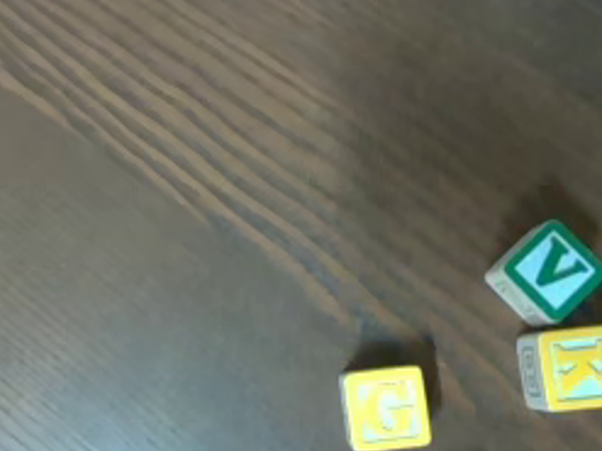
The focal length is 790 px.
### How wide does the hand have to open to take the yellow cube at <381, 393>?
1.2 in

